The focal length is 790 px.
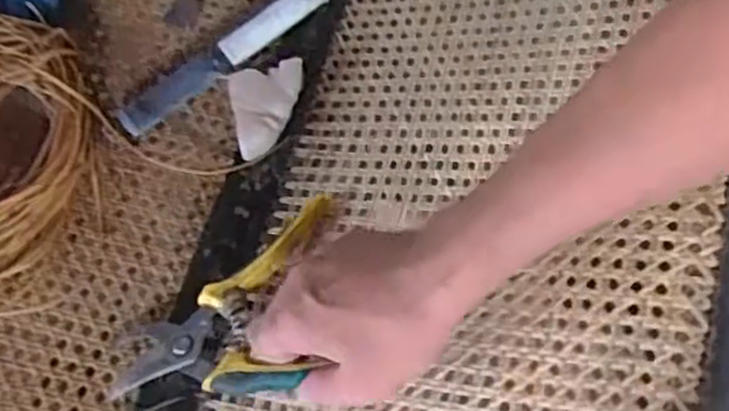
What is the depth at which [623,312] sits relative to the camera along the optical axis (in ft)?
1.383

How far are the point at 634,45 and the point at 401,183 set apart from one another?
8.87 inches

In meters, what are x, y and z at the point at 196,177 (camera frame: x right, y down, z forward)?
(-0.123, -0.020, 0.582)

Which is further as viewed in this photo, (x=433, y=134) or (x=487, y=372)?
(x=433, y=134)

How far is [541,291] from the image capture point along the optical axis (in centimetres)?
45.0

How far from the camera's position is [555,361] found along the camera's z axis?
1.402ft

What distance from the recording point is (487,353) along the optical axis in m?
0.450

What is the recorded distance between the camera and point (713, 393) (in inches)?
15.38

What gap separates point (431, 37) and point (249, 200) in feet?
0.598

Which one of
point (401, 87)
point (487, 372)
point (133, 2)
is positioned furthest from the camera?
point (133, 2)

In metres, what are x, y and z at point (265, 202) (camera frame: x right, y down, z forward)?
(-0.072, -0.002, 0.577)

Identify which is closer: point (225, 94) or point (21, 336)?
point (21, 336)

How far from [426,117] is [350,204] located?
0.268 feet

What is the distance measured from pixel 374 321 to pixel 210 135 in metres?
0.255

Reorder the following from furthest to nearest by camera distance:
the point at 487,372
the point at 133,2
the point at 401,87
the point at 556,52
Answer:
the point at 133,2 > the point at 401,87 > the point at 556,52 > the point at 487,372

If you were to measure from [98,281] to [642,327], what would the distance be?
36.4 cm

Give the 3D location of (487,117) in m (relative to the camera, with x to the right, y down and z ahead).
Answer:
(0.083, -0.059, 0.529)

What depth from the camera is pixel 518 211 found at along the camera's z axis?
14.43 inches

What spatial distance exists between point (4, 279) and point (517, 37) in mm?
393

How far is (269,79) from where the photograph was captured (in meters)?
0.596

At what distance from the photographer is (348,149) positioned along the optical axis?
57.2 centimetres

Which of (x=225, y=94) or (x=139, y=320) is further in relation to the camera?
(x=225, y=94)

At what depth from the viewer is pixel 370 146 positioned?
56.4 cm
